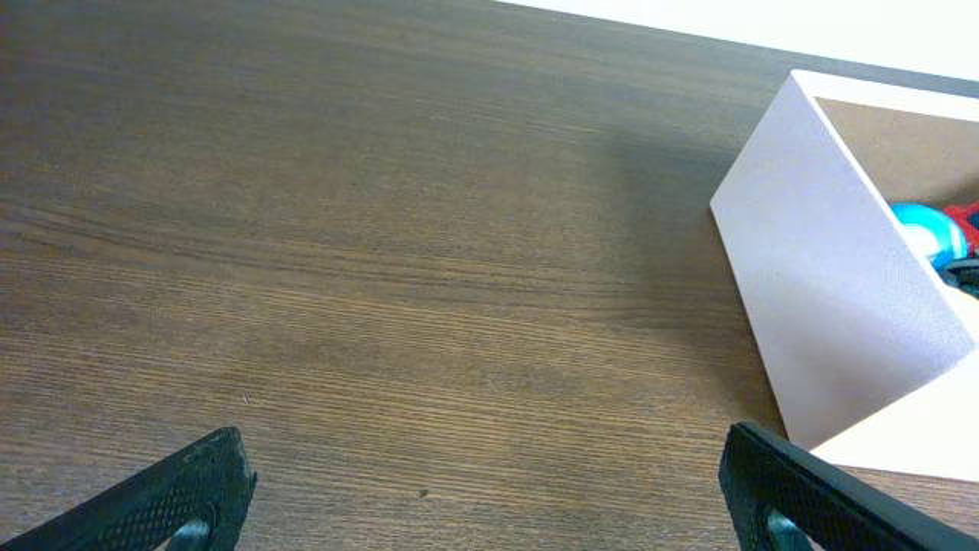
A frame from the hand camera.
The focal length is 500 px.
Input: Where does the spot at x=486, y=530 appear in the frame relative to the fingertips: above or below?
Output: Below
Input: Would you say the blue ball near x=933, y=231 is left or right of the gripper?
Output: Right
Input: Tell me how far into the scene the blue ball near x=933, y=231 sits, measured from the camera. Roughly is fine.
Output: Approx. 27 centimetres
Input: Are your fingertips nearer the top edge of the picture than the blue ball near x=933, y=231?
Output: No
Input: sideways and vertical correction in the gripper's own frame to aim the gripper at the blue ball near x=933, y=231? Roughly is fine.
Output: 25 centimetres right and 3 centimetres down
